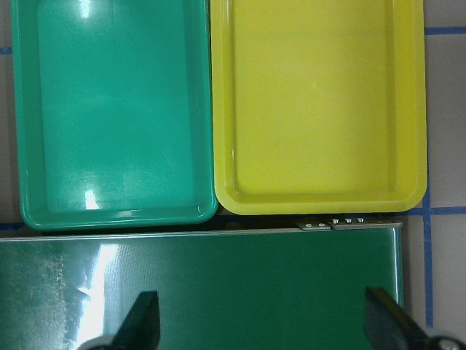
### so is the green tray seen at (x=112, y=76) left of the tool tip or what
Yes

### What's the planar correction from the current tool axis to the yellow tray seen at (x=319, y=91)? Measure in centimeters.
Right by 9.9 centimeters, then up by 13.5 centimeters

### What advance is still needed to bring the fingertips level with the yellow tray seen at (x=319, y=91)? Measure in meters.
0.304 meters

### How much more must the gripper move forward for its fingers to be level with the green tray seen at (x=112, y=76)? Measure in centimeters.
30.9 centimeters

